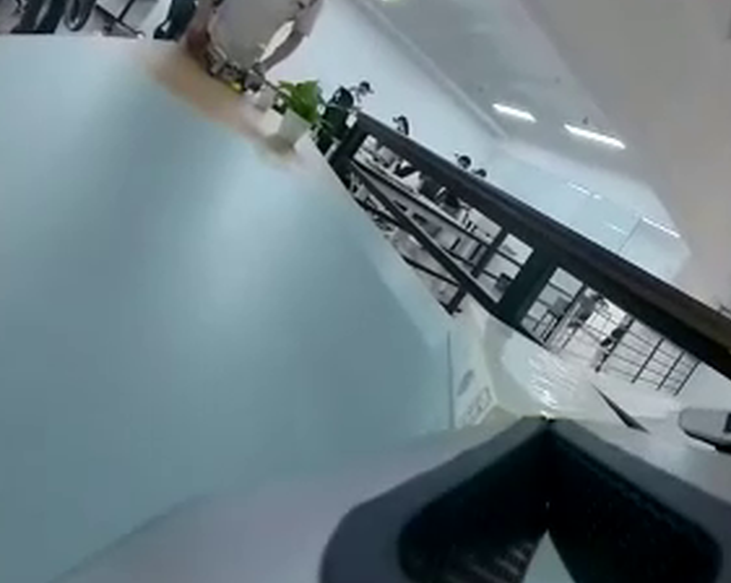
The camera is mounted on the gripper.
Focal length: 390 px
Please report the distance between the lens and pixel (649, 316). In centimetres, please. Depth: 51 centimetres.
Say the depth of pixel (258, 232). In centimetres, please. It's roughly 56 centimetres from the lens.
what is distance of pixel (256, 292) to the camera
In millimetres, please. It's about 419 millimetres away.
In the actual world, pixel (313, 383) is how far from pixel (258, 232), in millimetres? Close to 282 millimetres.
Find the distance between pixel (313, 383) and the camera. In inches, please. Roughly 13 inches.
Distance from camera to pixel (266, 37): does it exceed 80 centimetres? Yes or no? yes
